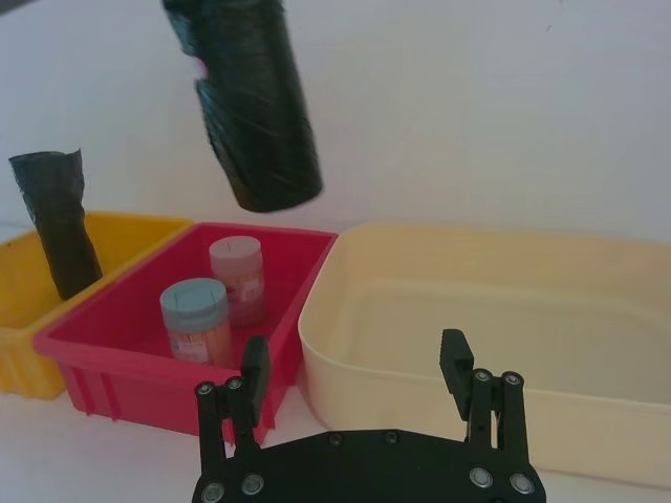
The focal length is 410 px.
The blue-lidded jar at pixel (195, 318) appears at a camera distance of 29.3 centimetres.
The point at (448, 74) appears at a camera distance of 39.2 centimetres.
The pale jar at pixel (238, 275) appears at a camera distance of 37.4 centimetres.
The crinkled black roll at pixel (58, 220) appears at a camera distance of 40.3 centimetres.
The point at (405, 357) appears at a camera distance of 36.0 centimetres.
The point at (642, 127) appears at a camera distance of 36.7 centimetres.
